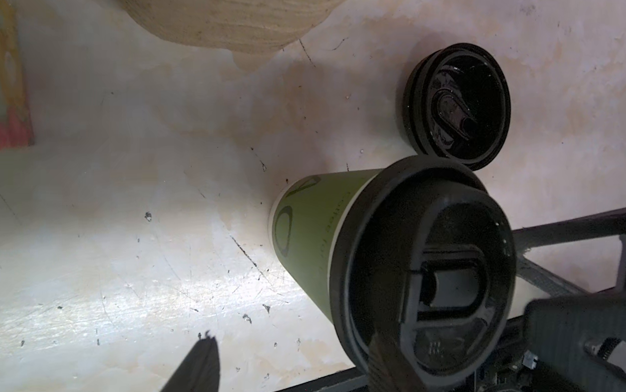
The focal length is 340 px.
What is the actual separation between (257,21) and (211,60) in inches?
3.25

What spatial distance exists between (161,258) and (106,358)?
2.28 inches

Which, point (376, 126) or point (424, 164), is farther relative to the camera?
point (376, 126)

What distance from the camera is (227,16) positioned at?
4.73 inches

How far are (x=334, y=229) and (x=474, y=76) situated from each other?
0.214m

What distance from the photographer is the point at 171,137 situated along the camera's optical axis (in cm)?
19.0

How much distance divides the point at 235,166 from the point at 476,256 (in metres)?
0.140

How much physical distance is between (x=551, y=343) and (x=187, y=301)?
178 millimetres

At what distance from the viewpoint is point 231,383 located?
0.226m

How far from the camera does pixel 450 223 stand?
13.4cm

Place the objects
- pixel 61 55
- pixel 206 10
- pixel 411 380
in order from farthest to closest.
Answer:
1. pixel 61 55
2. pixel 206 10
3. pixel 411 380

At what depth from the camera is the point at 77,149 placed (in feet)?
0.549

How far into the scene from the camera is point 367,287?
13.1 cm

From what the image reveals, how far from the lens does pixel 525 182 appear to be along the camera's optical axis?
1.200ft

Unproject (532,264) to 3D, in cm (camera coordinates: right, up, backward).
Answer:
(12.3, -3.5, -20.1)

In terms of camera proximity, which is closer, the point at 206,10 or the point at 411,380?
the point at 411,380

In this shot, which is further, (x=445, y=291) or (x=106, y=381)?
(x=106, y=381)

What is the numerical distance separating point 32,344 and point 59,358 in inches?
0.60

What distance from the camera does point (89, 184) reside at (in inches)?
6.78

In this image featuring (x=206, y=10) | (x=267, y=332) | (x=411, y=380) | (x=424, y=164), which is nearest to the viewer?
(x=411, y=380)

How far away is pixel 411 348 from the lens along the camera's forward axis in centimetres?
12.2

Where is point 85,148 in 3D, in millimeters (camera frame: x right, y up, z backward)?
(-122, 24, -169)

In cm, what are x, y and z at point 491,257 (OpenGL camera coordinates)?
(7.3, -2.3, -14.6)
